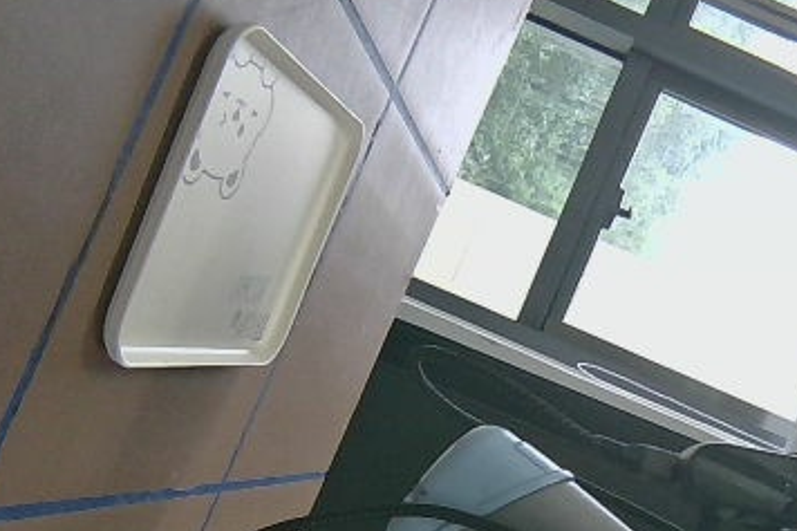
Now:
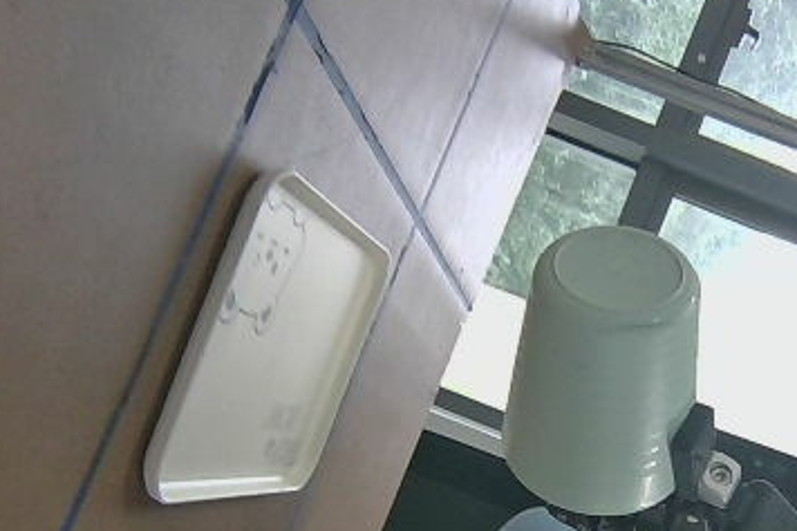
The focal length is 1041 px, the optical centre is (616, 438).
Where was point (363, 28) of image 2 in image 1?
out of view
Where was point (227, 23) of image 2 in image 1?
out of view
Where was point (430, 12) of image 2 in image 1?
out of view
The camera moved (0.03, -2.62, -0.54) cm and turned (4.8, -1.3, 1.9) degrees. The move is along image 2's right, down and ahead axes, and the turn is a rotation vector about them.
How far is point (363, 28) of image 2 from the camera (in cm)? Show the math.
In image 1: out of view, so can't triangulate
Depth by eye ≈ 58.8 cm
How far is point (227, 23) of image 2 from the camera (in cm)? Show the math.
In image 1: out of view, so can't triangulate
Depth by eye ≈ 46.3 cm
